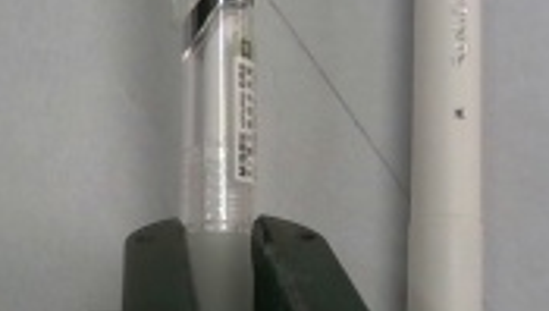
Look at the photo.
front-most of the white pen at (447,98), the surface at (236,262)	The surface at (236,262)
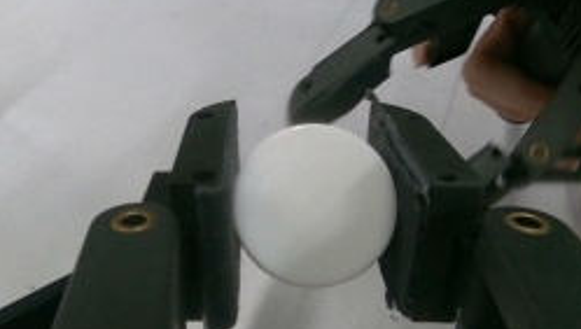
front-most of the white round cap at (311,204), the surface at (514,180)	The white round cap at (311,204)
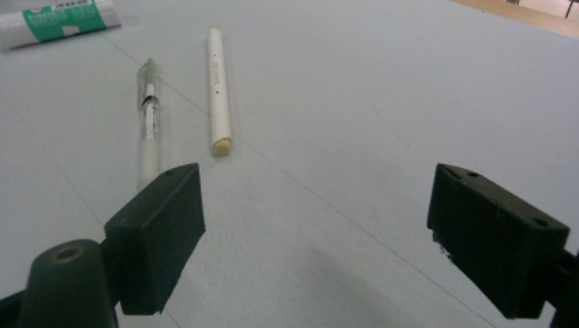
front-most of the pen at (148,119), the surface at (444,172)	The surface at (444,172)
